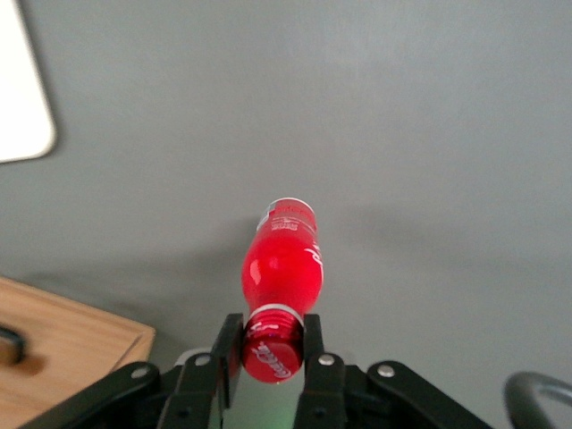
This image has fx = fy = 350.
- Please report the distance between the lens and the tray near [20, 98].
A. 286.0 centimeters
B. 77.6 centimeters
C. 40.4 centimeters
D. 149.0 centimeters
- C
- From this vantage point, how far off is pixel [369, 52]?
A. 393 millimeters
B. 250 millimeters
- A
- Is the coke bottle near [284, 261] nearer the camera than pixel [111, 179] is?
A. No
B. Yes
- B
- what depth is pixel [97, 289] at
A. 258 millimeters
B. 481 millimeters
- B
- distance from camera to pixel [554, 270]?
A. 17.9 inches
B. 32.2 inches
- A
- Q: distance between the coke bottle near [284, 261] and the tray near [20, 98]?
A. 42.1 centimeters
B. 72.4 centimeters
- A
